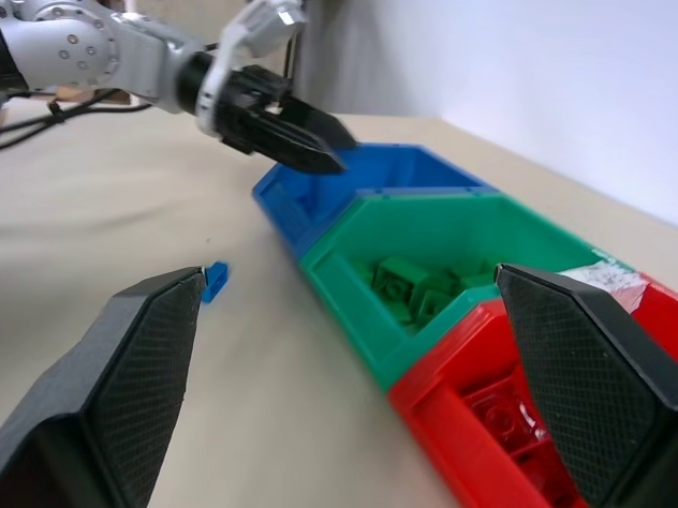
Q: Estimate the real-world distance between the spot at (31, 75) and the spot at (426, 282). (in meters)
A: 0.287m
Q: How far away does the green blocks near (416, 288) sit from the point where this was shot, in meters? Write 'NOT_FOUND' for anything that's not in the picture.
A: 0.291m
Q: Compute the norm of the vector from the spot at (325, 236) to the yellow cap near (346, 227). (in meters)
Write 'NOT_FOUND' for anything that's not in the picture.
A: NOT_FOUND
